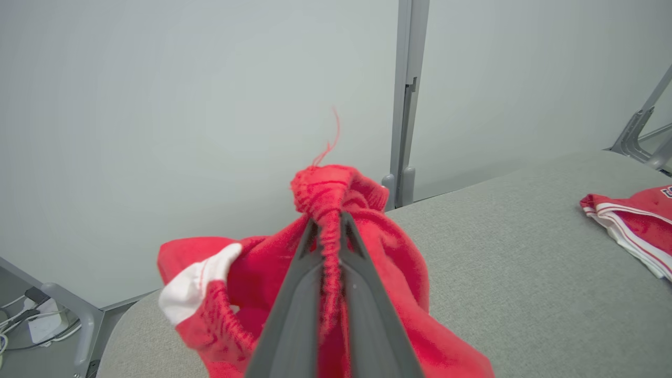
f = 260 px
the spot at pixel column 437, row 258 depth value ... 38.9 cm
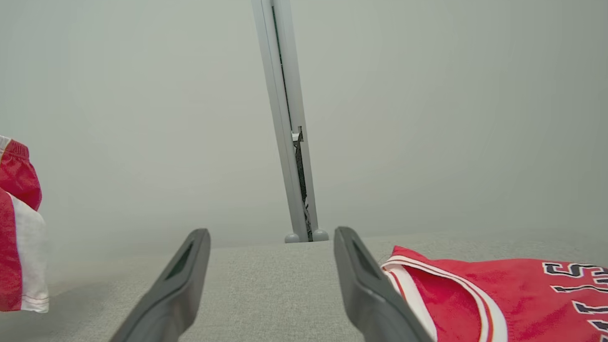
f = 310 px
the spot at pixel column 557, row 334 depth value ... 22.1 cm
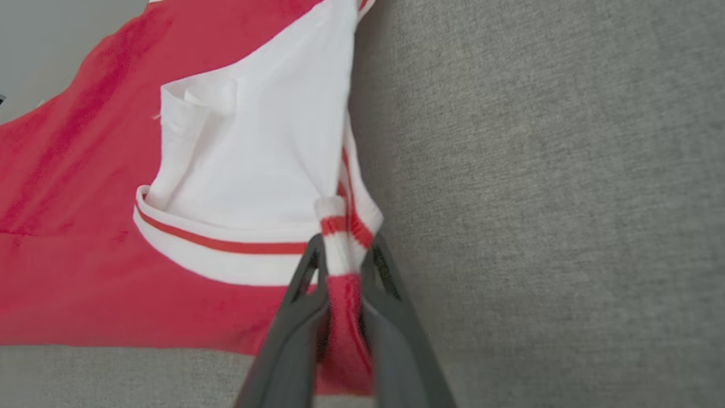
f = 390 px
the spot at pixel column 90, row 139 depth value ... 24.4 cm
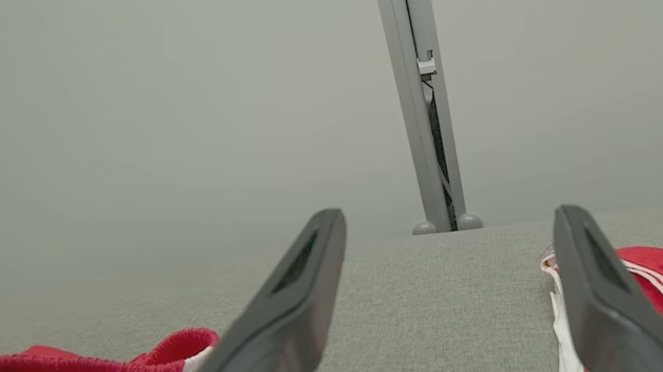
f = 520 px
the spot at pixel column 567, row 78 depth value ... 66.1 cm
